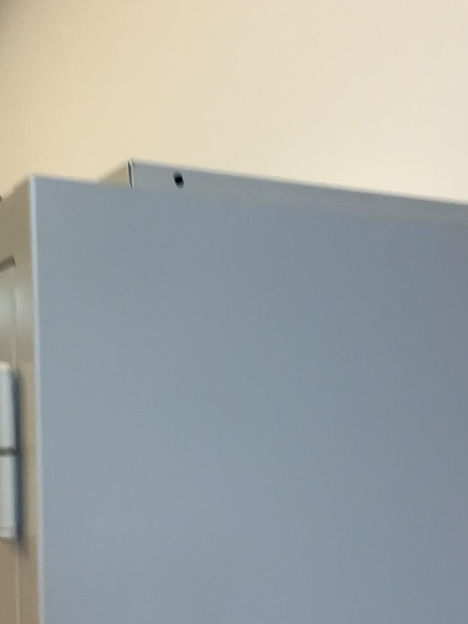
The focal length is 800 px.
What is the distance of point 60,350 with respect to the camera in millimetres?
421

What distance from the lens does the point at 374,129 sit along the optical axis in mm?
947

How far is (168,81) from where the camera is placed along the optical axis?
134cm

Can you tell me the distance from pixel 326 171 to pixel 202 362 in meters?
0.60

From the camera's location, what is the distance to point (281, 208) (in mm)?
511

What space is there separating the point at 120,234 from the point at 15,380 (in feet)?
0.35

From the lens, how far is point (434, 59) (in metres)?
0.87

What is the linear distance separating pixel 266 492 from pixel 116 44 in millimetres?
1226

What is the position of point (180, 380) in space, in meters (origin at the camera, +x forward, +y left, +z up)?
(0.45, 0.03, -0.04)

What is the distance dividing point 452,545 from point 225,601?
0.62ft

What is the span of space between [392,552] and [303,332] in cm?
16

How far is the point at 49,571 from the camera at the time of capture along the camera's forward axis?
41 cm

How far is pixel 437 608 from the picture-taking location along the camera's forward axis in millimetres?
546

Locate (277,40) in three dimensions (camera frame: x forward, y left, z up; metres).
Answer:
(1.10, -0.06, 0.37)

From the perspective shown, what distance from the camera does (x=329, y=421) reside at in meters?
0.51

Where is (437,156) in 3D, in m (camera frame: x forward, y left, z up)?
(0.87, -0.22, 0.17)

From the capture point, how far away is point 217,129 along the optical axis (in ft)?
4.02

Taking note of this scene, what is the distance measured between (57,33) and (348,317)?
1444 millimetres
